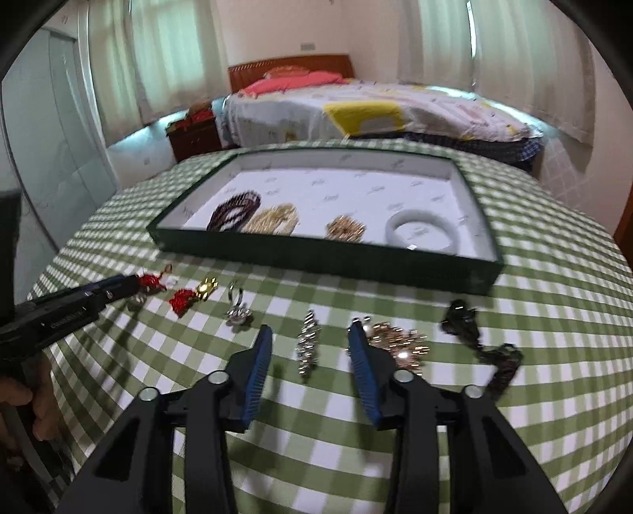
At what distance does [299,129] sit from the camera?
59.4cm

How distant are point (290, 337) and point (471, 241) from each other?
18.5 cm

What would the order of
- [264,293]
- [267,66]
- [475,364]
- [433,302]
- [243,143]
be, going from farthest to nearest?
[267,66]
[243,143]
[264,293]
[433,302]
[475,364]

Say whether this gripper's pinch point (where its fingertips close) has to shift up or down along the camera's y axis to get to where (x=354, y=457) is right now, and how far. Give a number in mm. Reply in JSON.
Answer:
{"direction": "down", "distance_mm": 58}

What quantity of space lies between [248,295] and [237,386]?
110mm

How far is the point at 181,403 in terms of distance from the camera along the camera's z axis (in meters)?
0.067

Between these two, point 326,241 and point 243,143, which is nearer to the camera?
point 326,241

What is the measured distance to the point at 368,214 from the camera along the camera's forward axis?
23.6cm

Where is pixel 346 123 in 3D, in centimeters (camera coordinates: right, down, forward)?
(8.6, -34.4, 48.6)

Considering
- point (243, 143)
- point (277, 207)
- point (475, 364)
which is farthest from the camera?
point (243, 143)

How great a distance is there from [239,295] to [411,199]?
8.25 inches

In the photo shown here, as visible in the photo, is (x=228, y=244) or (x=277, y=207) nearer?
(x=228, y=244)

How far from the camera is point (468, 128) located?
605 millimetres

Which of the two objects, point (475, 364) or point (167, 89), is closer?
point (475, 364)

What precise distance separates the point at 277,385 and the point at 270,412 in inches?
0.67

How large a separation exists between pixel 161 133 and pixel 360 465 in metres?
2.715

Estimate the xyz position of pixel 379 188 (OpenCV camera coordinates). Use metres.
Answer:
(0.085, -0.102, 0.275)

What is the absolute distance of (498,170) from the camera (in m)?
0.362

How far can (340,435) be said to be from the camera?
0.106 m

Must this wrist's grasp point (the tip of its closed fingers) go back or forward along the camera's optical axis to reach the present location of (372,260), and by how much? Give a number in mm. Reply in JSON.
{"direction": "forward", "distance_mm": 32}

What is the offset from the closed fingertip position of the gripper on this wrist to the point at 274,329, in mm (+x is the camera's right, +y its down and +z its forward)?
(-25, 3, 29)

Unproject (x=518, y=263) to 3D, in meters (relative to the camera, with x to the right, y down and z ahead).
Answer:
(0.199, -0.008, 0.168)

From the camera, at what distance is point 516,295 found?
14.5cm

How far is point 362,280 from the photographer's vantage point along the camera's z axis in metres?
0.180

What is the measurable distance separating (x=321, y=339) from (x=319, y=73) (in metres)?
2.434

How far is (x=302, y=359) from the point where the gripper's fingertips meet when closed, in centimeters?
1.9

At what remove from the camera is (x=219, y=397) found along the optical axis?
0.070 metres
